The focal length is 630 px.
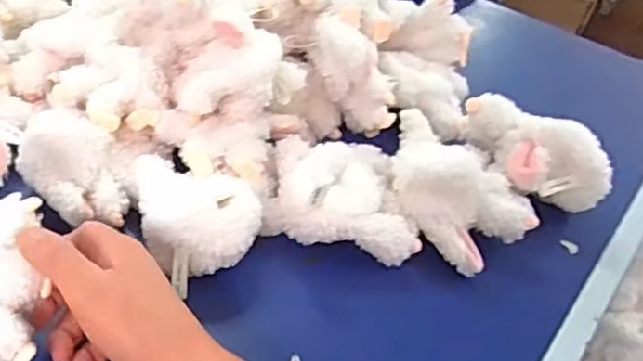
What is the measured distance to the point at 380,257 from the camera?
1.622ft

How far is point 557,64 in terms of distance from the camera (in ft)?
2.783

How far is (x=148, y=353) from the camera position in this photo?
1.071 feet

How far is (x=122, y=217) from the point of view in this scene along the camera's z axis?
456mm

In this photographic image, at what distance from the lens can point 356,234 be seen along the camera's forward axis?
1.579 feet

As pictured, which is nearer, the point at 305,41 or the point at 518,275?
the point at 518,275

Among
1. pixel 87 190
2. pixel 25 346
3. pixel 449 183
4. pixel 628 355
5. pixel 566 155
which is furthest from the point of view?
pixel 628 355

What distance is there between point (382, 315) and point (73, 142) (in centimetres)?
25.8

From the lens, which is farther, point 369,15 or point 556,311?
point 369,15

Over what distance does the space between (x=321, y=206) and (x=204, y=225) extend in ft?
0.295

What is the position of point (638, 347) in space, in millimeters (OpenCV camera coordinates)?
(402, 216, 925)

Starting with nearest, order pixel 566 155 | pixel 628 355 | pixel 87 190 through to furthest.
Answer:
pixel 87 190
pixel 566 155
pixel 628 355

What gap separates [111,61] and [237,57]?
4.34 inches

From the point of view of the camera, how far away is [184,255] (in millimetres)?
439

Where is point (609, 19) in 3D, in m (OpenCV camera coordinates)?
(0.708, -0.410, 1.740)

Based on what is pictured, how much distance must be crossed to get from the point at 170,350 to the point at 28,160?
0.696ft

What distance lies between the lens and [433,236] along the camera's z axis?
50.9 centimetres

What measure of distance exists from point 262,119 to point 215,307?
0.562 feet

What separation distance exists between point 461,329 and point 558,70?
0.485m

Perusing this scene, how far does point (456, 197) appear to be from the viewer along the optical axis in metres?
0.508

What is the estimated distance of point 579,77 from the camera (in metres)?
0.836

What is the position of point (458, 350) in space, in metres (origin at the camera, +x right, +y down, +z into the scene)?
(0.091, 0.117, 0.467)
